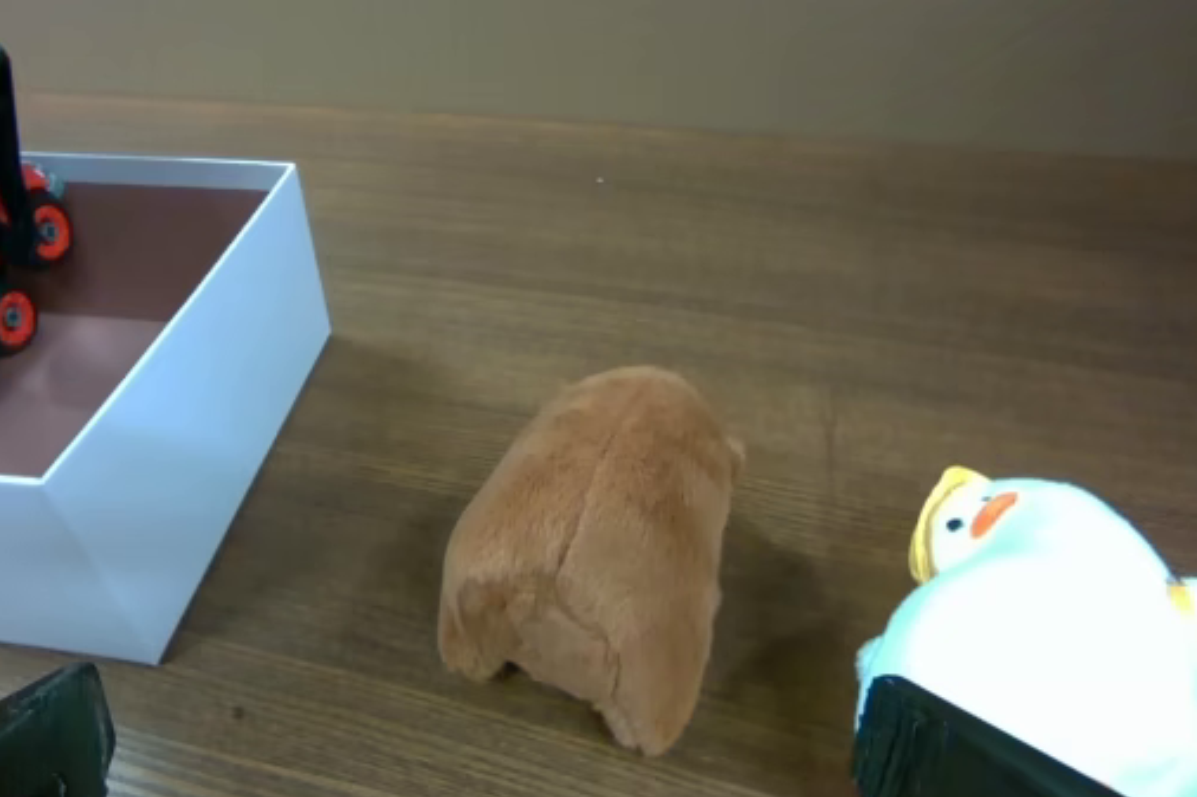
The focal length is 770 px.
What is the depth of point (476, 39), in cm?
56.5
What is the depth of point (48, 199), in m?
0.327
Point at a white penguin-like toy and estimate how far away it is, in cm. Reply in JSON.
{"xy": [1079, 646], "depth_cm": 17.0}
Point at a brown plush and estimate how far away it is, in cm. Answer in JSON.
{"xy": [580, 587], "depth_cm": 19.6}
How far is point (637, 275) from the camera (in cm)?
42.6
